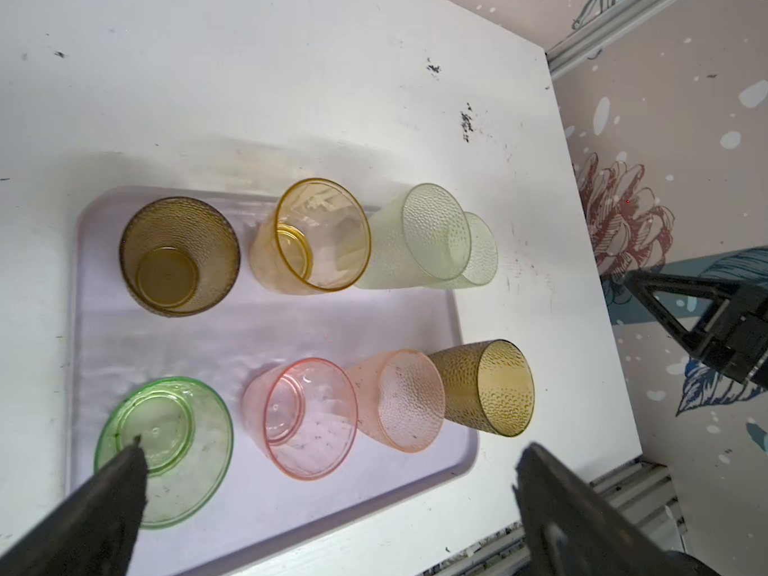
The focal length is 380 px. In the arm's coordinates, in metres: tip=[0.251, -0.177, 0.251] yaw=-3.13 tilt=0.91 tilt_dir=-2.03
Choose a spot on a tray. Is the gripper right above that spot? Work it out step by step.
Tray: pixel (259, 330)
Going straight down, the gripper lands at: (167, 408)
Error right in the image ~ 0.070 m
Error up in the image ~ 0.058 m
Image right, in the arm's axes = (cos(yaw), sin(yaw)) = (cos(-3.13), sin(-3.13)) = (-1.000, -0.012)
Image up, in the arm's axes = (-sin(yaw), cos(yaw)) = (0.012, -1.000)
Move = error right * image right + error up * image up = 0.070 * (-1.000, -0.012) + 0.058 * (0.012, -1.000) = (-0.069, -0.059) m
New position = tip + move = (0.251, -0.177) + (-0.069, -0.059) = (0.182, -0.236) m
Distance to move = sqrt((-0.069)**2 + (-0.059)**2) = 0.091 m
Lined up (within 0.02 m)? 0.091 >= 0.02, so no
